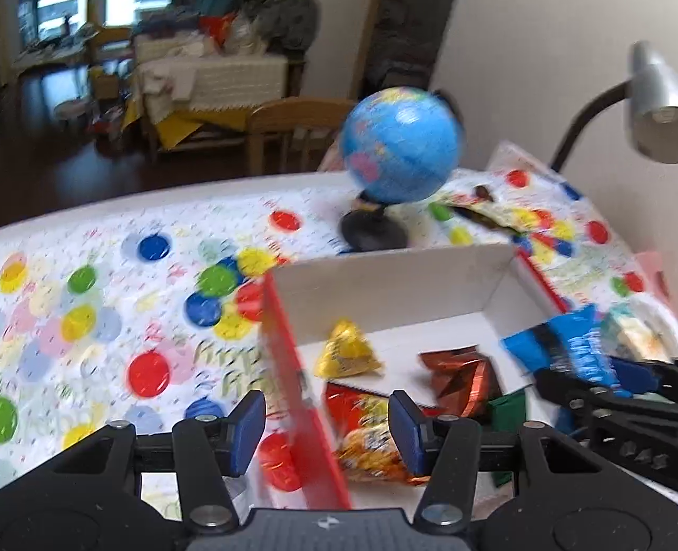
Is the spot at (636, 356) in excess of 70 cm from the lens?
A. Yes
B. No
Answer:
B.
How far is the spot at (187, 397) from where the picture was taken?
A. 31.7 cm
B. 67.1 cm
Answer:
A.
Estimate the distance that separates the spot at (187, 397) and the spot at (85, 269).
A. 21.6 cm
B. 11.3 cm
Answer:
A.
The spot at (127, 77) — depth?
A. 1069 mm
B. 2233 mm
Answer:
B.
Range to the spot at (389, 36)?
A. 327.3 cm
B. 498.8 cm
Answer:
A.
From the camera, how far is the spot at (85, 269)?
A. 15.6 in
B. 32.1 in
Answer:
A.
